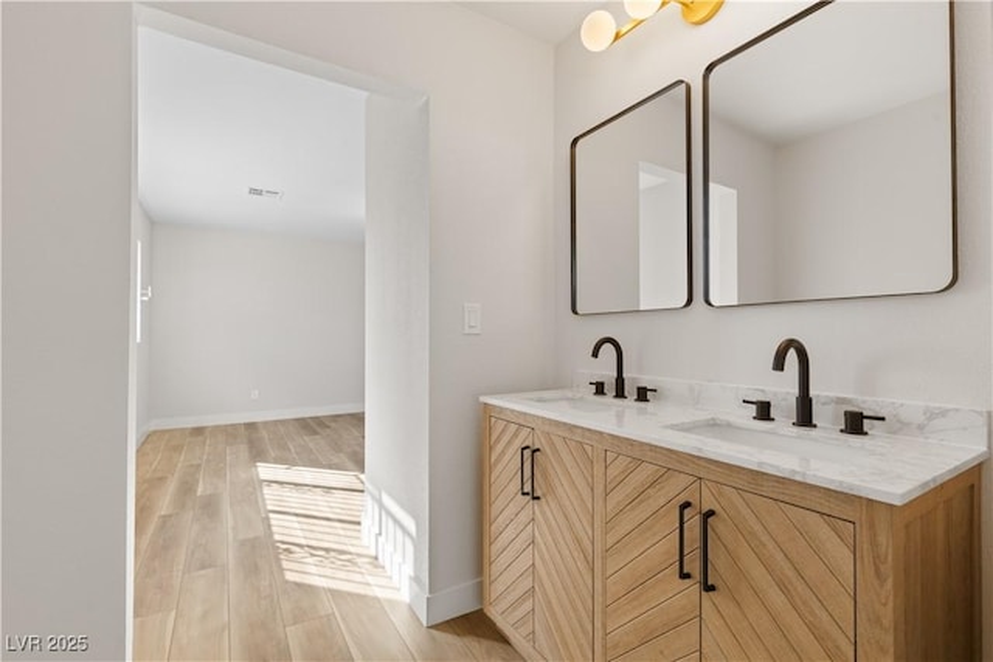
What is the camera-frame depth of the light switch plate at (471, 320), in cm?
197.5
